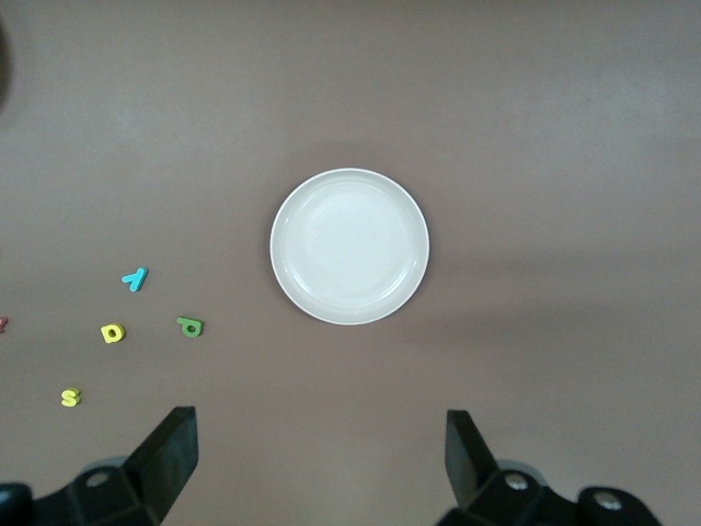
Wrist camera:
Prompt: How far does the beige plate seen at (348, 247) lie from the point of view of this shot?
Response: 54.9 centimeters

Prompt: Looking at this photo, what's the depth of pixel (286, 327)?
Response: 57.3 centimeters

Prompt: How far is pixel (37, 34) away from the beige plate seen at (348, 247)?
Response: 44.9 centimeters

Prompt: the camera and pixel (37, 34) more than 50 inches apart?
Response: no

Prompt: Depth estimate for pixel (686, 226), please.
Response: 55.1 centimeters

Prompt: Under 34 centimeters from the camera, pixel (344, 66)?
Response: no

